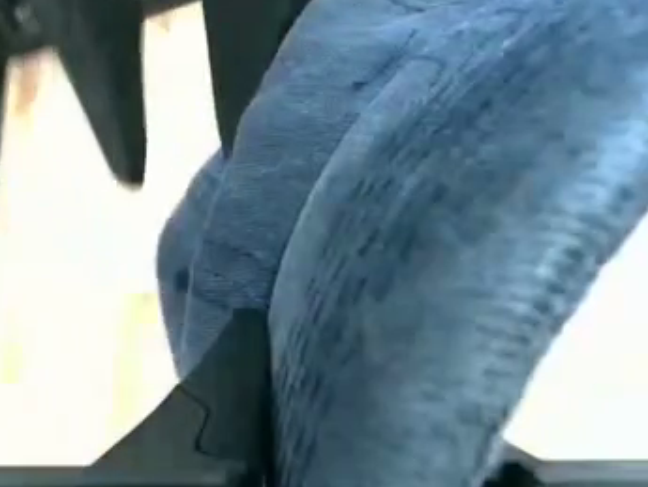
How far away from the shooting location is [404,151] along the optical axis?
78mm

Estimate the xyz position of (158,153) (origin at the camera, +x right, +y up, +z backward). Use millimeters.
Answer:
(-93, 51, -335)

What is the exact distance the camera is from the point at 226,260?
11.9cm

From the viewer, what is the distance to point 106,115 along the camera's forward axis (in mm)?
142

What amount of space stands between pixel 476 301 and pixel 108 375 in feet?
0.809

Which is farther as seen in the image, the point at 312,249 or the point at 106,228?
the point at 106,228

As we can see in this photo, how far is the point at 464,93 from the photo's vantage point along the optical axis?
0.249 ft

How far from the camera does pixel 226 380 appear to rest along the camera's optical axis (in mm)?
76

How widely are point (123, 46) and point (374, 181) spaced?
8.4cm

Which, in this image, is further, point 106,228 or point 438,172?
point 106,228

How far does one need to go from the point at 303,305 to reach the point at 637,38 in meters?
0.048

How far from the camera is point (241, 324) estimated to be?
97mm

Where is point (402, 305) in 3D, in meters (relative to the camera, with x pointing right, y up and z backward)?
(0.008, -0.007, -0.069)

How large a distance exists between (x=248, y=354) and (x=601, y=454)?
196mm

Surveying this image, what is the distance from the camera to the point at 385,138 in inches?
3.21

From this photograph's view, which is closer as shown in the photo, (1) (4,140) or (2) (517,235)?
(2) (517,235)

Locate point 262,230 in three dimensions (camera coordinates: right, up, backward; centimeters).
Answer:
(-1.2, 0.2, -11.5)

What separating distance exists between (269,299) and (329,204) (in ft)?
0.109

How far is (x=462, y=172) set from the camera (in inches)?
2.79

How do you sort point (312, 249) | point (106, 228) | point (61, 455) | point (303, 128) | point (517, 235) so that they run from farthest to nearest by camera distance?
point (106, 228)
point (61, 455)
point (303, 128)
point (312, 249)
point (517, 235)

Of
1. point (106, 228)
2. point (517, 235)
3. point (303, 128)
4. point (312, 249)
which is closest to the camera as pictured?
point (517, 235)

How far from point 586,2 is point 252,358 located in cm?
5.8

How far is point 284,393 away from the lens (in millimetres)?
80
